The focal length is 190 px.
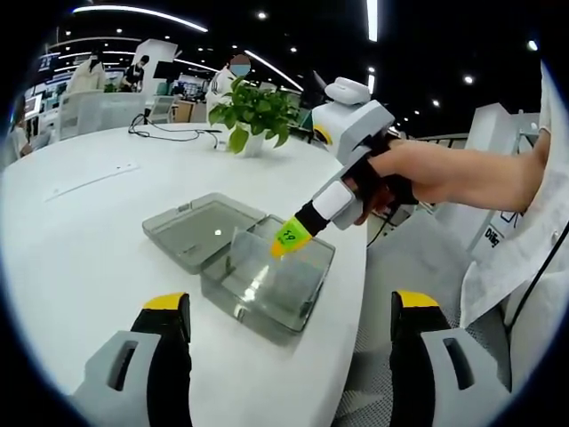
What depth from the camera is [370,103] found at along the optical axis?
147 millimetres

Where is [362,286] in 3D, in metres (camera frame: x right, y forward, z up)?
(0.124, 0.281, -0.124)

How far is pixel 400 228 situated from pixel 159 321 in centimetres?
41.6

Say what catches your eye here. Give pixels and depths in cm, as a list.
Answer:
- box (266, 294): 21.2 cm

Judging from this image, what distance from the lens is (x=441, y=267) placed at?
0.20 m

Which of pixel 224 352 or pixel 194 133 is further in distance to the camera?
pixel 194 133

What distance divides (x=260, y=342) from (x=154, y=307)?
12.6 centimetres

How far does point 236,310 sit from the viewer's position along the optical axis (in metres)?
0.16

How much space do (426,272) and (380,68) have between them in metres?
4.35

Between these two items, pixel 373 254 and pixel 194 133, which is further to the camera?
pixel 194 133

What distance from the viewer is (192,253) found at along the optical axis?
192 millimetres

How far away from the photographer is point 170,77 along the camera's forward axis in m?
2.30

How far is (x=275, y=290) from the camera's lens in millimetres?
220

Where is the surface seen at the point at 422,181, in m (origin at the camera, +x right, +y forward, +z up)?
(0.123, 0.139, 0.028)

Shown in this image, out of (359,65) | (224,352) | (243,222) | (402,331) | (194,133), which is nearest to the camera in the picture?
(402,331)

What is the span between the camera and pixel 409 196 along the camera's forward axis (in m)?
0.17

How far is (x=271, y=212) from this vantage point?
15.43 inches

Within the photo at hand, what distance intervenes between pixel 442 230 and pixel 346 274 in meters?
0.19
